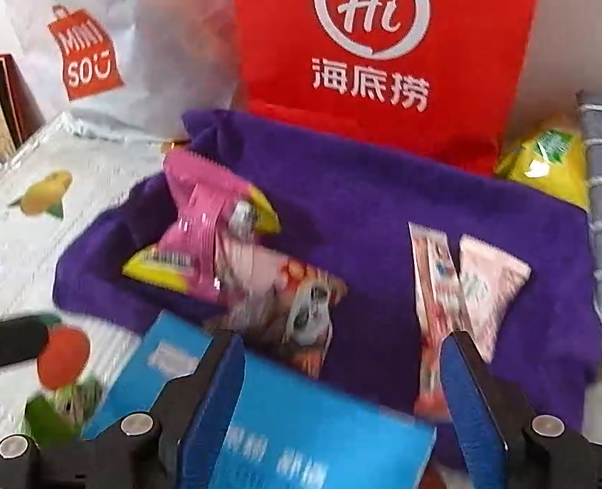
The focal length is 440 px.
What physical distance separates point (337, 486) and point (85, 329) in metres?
0.216

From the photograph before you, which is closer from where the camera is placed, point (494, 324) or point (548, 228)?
point (494, 324)

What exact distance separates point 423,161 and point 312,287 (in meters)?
0.155

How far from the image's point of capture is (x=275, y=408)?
0.192 m

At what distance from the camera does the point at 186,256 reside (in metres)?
0.279

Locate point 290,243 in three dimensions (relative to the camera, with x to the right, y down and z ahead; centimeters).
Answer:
(-0.8, 0.0, 33.0)

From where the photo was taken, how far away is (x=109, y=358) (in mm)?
276

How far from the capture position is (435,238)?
282mm

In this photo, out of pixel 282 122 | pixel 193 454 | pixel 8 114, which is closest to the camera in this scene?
pixel 193 454

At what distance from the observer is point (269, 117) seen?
386 millimetres

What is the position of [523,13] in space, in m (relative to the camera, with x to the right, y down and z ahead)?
(0.142, -0.151, 0.230)

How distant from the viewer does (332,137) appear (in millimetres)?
363

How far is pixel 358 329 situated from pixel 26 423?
211mm

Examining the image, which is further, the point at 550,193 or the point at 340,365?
the point at 550,193

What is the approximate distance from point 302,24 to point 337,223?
15.7cm

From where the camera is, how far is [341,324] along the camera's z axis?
0.929ft

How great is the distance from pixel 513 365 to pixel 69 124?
1.653 ft

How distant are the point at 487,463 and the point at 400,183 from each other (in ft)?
0.971

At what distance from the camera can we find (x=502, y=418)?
0.248 ft

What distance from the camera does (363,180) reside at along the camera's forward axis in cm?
36.1

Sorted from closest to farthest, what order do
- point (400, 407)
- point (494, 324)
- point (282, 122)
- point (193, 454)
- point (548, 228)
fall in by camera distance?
point (193, 454), point (400, 407), point (494, 324), point (548, 228), point (282, 122)

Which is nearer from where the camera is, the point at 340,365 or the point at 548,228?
the point at 340,365

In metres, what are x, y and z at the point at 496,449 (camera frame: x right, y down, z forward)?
(0.035, 0.039, 0.069)
